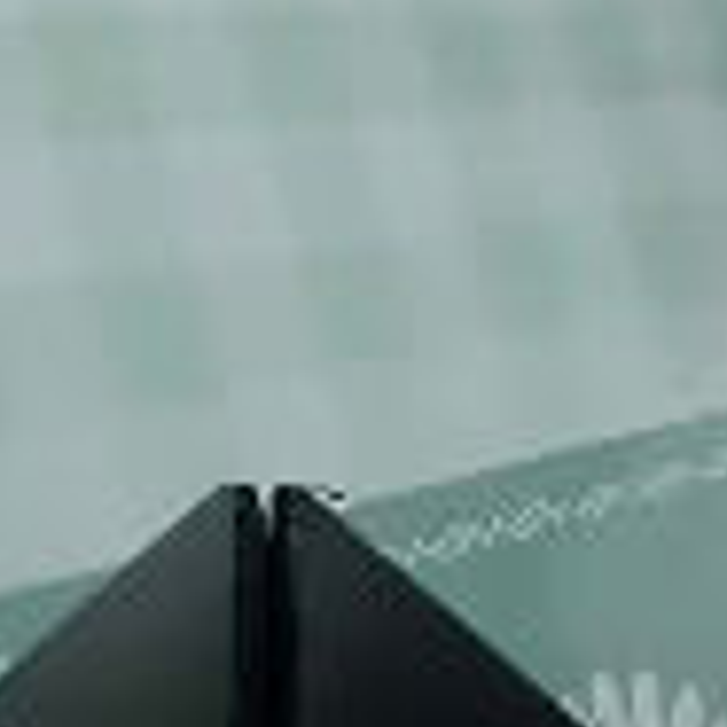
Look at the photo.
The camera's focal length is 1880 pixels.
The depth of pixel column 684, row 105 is 71 centimetres.
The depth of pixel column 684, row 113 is 71 centimetres.
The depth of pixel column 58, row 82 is 52 centimetres.
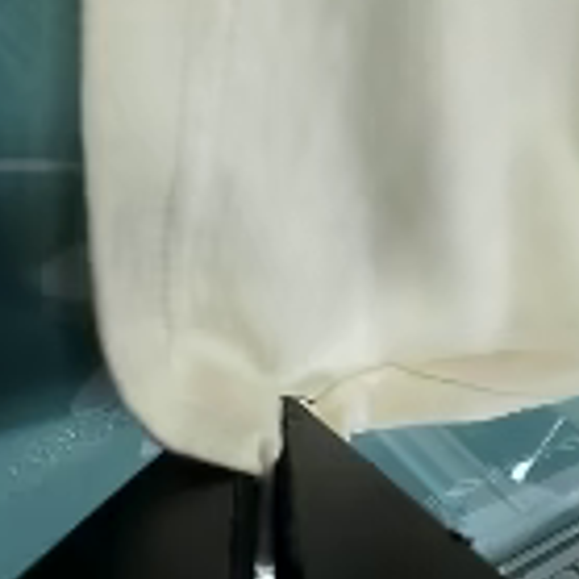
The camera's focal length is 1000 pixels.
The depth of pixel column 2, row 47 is 11 centimetres.
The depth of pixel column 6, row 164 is 12 centimetres.
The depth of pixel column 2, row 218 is 12 centimetres.
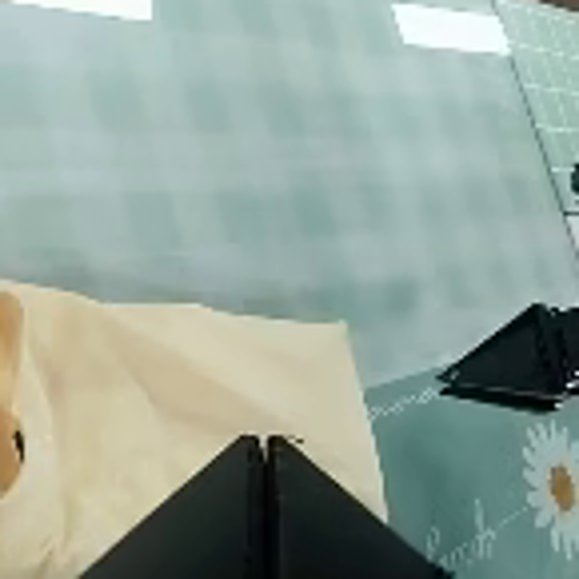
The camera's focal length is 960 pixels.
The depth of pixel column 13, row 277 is 50 centimetres.
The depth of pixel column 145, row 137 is 61 centimetres.
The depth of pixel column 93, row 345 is 48 centimetres.
